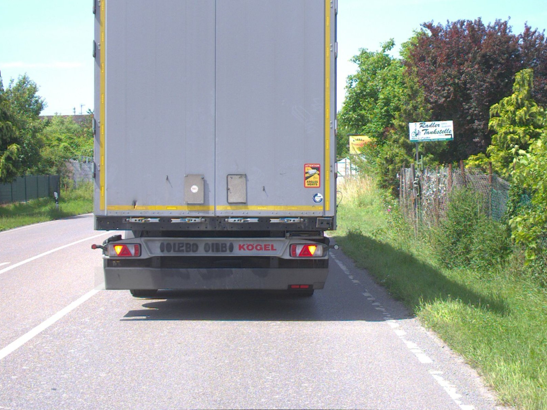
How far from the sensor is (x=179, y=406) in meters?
7.90

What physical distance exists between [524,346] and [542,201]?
545cm

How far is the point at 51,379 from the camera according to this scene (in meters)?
8.91

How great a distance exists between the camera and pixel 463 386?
8.75 metres

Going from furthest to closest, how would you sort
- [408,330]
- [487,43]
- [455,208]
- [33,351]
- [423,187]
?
1. [487,43]
2. [423,187]
3. [455,208]
4. [408,330]
5. [33,351]

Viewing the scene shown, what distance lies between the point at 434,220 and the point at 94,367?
16.6 meters

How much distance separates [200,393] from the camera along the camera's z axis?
8.44 m

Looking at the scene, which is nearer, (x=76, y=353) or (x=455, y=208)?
(x=76, y=353)

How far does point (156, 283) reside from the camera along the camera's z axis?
1217 centimetres

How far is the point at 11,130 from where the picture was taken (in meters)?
43.5

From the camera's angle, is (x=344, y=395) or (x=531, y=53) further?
(x=531, y=53)

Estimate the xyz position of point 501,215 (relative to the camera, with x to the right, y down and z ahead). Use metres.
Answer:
(3.68, 0.17, 18.89)

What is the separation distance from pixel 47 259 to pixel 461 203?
790cm

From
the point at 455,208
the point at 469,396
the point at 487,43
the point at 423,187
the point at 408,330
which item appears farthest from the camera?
the point at 487,43

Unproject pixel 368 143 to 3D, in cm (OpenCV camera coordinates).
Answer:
(521, -335, 6400)

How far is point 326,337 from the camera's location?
11.4m

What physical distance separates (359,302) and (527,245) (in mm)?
2241

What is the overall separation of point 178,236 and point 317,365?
4.91 meters

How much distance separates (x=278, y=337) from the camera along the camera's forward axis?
38.3 feet

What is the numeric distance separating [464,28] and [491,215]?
79.7 feet

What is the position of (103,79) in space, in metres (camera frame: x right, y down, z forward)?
(-1.73, -1.27, 11.90)

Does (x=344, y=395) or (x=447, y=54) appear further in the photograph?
(x=447, y=54)

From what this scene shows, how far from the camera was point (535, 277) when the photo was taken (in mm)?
15376
